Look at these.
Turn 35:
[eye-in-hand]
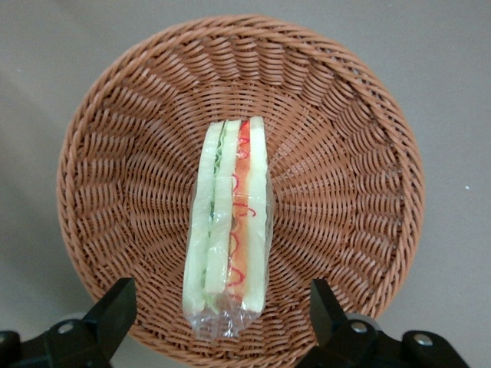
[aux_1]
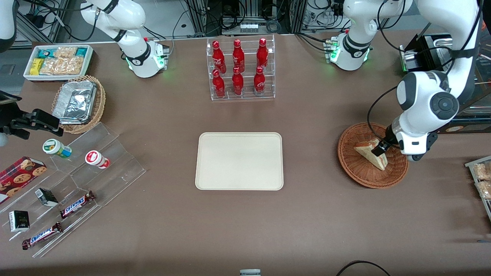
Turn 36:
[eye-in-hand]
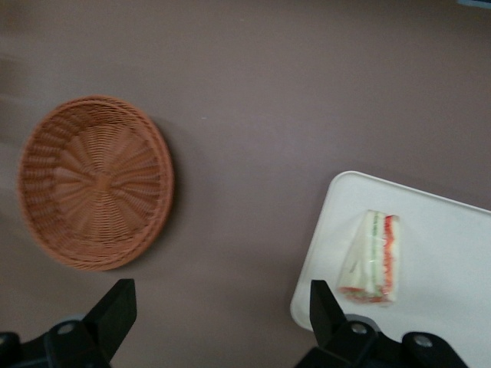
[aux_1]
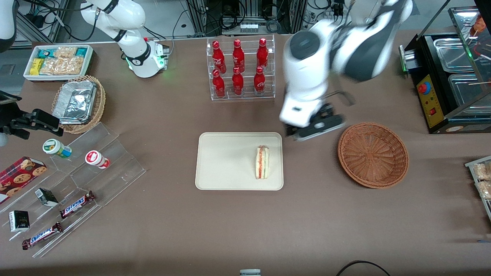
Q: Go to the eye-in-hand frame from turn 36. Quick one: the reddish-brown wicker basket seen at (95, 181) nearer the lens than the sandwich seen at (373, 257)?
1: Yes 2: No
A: 2: No
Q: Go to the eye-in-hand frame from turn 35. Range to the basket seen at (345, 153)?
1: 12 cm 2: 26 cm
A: 2: 26 cm
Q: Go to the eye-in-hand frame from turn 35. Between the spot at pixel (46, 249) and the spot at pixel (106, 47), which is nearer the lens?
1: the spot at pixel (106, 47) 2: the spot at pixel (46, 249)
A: 1: the spot at pixel (106, 47)
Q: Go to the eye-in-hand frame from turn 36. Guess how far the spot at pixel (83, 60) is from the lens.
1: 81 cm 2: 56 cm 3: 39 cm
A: 2: 56 cm
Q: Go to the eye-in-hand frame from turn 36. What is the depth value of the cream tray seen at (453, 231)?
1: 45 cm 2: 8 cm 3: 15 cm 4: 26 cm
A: 1: 45 cm
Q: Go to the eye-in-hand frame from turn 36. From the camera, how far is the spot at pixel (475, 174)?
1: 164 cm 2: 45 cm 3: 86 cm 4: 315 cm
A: 2: 45 cm
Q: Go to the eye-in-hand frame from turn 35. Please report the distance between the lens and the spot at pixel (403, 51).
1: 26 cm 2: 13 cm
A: 1: 26 cm
